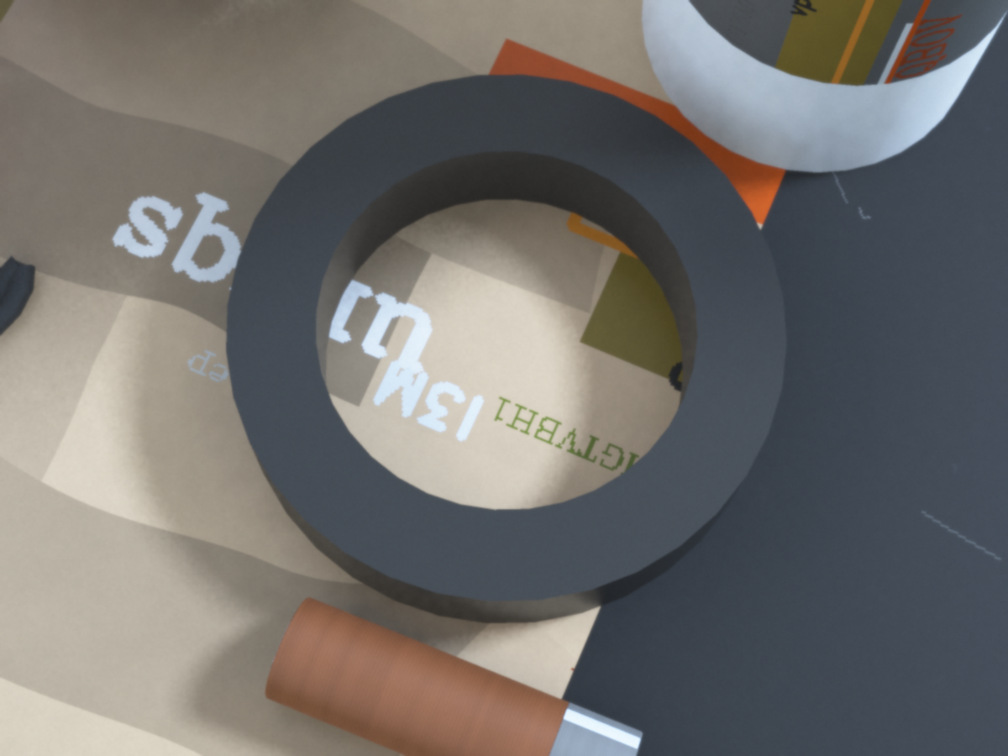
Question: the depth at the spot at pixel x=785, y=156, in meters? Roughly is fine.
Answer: 0.37

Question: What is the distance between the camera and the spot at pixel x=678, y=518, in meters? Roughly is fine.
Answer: 0.32

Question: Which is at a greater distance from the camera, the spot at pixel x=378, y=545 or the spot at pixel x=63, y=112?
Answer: spot at pixel x=63, y=112

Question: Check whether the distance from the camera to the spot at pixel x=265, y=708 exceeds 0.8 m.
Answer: no

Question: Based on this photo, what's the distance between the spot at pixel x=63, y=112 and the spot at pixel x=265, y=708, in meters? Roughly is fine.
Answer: 0.14

